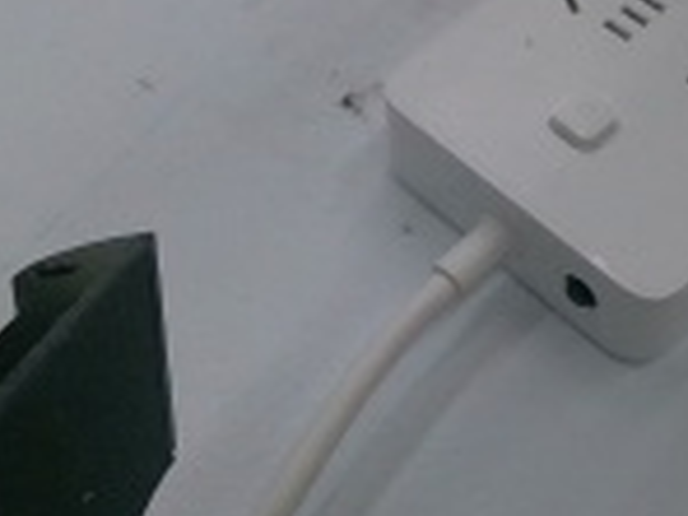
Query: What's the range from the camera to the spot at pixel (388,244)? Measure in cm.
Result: 25.2
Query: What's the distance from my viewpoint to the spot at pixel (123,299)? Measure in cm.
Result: 9.6
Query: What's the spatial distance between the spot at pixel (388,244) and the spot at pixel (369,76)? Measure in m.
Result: 0.055
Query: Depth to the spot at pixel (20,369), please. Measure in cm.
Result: 7.9
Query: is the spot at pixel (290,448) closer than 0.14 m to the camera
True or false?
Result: false
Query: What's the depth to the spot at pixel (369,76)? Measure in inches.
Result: 11.0
